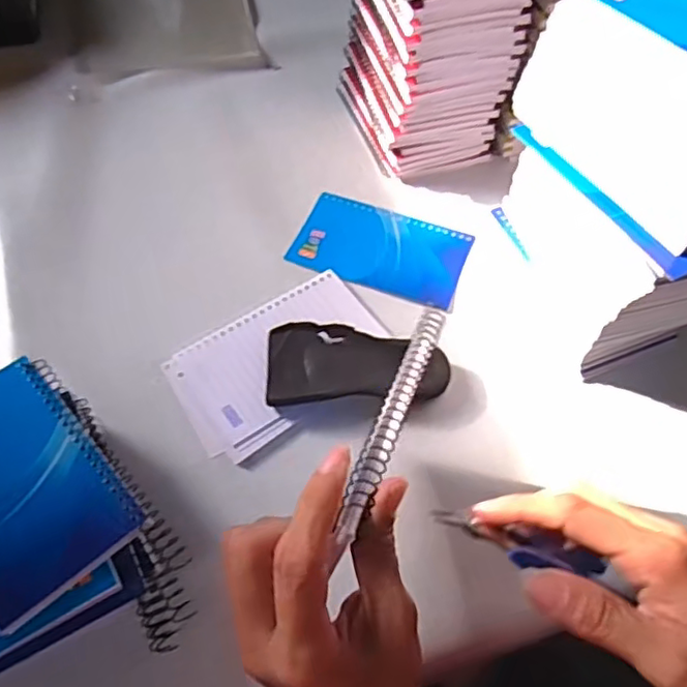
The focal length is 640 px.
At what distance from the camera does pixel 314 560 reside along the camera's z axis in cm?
21.8

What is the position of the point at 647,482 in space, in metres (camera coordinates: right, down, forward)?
(0.189, 0.086, 0.399)

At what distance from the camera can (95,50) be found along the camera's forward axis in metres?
0.610

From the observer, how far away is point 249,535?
0.234m

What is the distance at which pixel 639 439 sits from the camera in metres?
0.412

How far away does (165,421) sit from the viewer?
1.368 ft

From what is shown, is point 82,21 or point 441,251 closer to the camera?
point 441,251

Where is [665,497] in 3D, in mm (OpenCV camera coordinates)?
(198, 94, 394)

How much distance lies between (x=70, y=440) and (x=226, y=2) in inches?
20.04

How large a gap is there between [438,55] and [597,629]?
37.6cm

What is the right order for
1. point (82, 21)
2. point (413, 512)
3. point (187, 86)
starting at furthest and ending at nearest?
point (82, 21)
point (187, 86)
point (413, 512)

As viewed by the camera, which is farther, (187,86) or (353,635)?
(187,86)

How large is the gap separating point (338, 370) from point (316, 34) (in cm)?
39.2

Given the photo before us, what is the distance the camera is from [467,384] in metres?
0.433

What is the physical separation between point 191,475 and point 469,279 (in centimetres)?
24.0

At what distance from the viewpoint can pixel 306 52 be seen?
62.7 cm

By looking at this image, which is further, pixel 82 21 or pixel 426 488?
pixel 82 21

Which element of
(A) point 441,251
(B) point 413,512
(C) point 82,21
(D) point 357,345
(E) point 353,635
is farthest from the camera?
(C) point 82,21

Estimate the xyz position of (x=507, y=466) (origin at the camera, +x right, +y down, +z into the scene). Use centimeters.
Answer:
(10.3, 7.7, 40.3)

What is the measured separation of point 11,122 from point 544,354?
0.489 metres

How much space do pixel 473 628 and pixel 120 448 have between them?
0.776ft

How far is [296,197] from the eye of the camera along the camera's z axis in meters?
0.523

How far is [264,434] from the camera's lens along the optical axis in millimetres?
409
